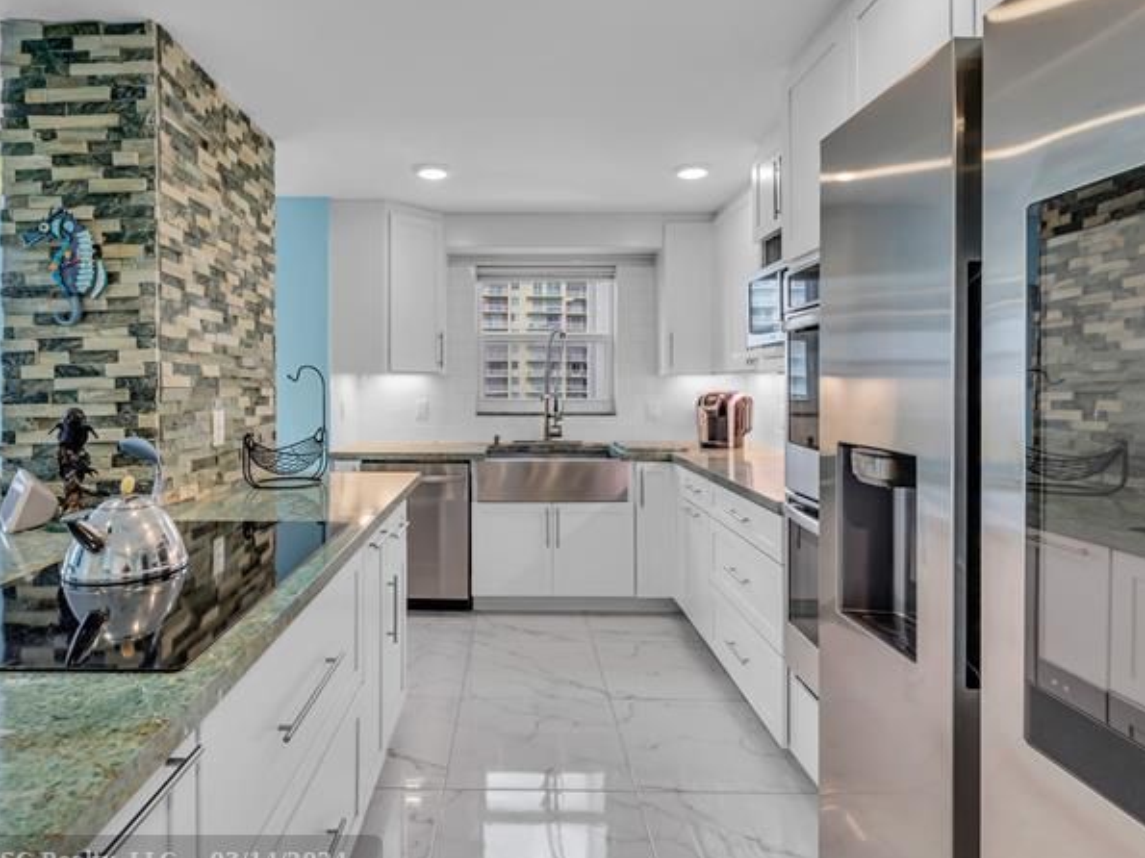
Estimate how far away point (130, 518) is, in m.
1.231
